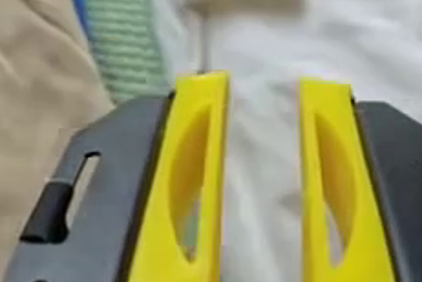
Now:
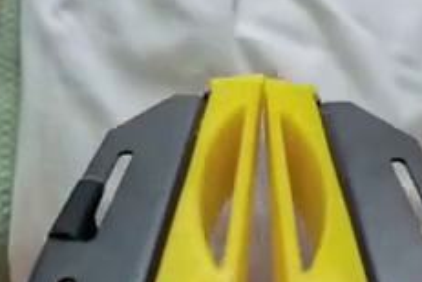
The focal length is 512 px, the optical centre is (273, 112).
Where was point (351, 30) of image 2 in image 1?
out of view
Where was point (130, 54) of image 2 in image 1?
out of view
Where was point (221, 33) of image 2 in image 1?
out of view
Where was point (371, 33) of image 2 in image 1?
out of view
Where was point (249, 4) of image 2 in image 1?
out of view
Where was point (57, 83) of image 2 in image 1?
out of view
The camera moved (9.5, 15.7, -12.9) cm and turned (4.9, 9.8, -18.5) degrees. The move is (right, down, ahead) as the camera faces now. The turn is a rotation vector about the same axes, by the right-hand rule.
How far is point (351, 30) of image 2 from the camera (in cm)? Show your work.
Same point in image 1: out of view, so can't triangulate
Depth by eye ≈ 37.2 cm
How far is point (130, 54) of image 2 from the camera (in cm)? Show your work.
Same point in image 1: out of view, so can't triangulate
Depth by eye ≈ 33.2 cm
